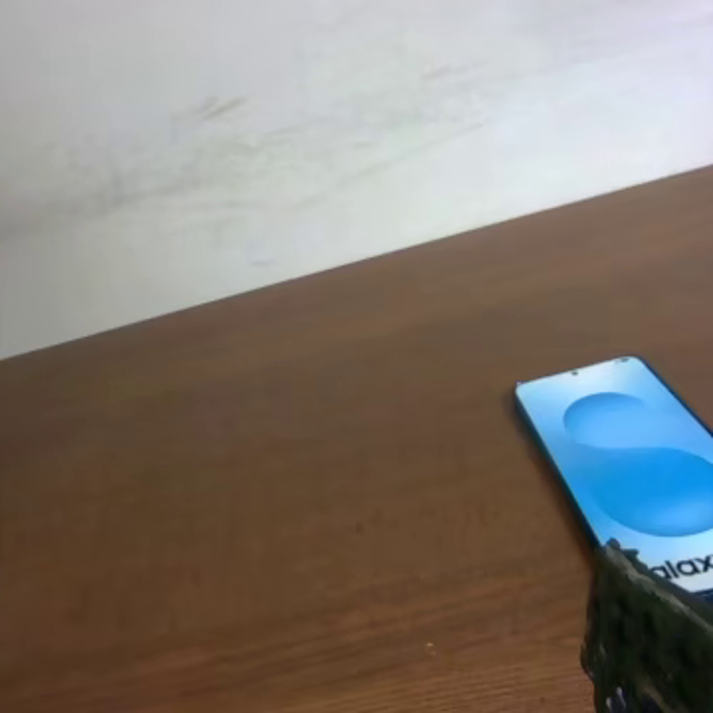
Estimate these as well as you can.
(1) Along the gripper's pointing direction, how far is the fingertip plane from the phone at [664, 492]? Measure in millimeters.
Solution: 162 mm.
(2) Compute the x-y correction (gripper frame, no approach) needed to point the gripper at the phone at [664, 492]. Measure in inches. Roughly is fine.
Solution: Right by 7 in / down by 4 in.
